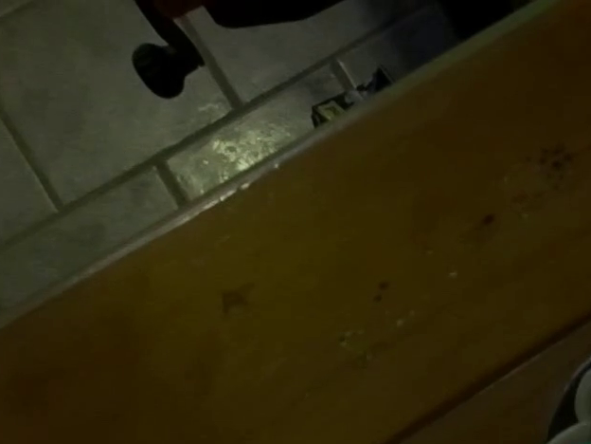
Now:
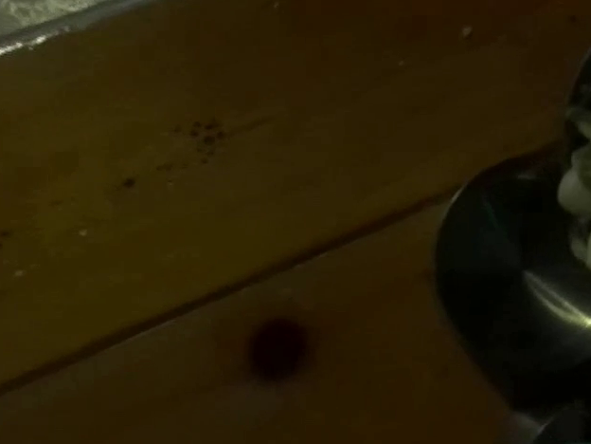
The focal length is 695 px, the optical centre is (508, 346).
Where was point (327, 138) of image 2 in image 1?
out of view
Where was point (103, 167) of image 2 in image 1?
[464, 208]
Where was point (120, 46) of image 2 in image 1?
[468, 90]
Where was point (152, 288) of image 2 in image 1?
[519, 322]
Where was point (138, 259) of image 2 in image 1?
[504, 294]
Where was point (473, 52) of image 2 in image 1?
out of view
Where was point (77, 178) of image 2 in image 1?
[441, 222]
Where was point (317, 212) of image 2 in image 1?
out of view
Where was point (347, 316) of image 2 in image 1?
out of view
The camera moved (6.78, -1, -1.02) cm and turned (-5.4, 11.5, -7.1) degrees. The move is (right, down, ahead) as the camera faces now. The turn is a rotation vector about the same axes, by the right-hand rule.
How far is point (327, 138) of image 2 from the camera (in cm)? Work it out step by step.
In image 1: out of view, so can't triangulate
Depth ~ 20.6 cm
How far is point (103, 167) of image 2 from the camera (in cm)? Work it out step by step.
In image 1: (464, 208)
Lens distortion: small
Without the rotation = (464, 208) rotated by (5.4, -11.5, 7.1) degrees = (341, 119)
Parallax in x = 341 - 103 = 238 px
Pixels from centre = 341 - 508 = -167 px
Depth = (focal length * move right - pixels from centre * move ahead) / parallax = (695 * 6.78 - (-167) * (-1.02)) / 238 = (4712.1 - 170.34) / 238 = 4541.76 / 238 = 19.1 cm
